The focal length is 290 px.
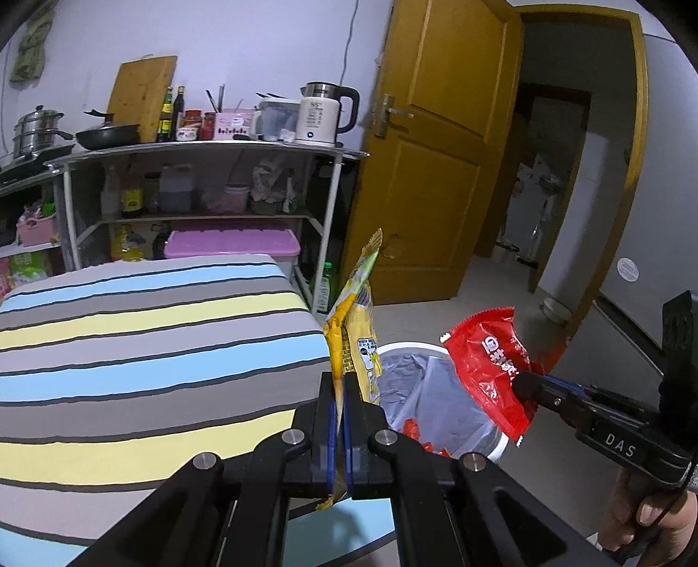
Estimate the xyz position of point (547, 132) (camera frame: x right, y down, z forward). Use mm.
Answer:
(2298, -1815, 2367)

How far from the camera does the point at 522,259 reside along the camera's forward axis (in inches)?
119.56

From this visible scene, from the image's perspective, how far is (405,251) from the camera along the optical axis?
1356mm

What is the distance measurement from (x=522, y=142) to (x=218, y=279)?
10.460ft

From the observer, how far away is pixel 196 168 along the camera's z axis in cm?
109.4

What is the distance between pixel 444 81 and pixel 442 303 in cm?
122.8

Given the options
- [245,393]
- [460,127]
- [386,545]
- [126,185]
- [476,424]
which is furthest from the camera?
[460,127]

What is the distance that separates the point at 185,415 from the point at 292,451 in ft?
0.705

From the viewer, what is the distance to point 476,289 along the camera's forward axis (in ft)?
6.434

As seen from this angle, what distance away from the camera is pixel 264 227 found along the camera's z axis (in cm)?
122.8

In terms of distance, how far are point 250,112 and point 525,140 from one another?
2.841 metres

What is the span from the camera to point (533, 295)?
2197 millimetres

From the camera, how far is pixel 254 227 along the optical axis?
1.214 metres

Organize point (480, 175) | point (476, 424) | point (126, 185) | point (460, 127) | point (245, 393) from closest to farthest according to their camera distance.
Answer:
point (245, 393)
point (476, 424)
point (126, 185)
point (460, 127)
point (480, 175)

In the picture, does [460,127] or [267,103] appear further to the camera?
[460,127]

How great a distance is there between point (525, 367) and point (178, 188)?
1276 millimetres

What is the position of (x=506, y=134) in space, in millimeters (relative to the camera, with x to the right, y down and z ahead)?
(859, -835, 1236)

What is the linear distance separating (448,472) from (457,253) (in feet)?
5.261

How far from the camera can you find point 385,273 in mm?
1375

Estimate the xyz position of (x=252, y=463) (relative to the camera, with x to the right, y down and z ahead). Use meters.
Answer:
(-0.025, 0.046, 0.059)

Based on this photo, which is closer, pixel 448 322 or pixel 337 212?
pixel 337 212

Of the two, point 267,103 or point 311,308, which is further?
point 311,308

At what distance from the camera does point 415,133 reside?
1.057 meters
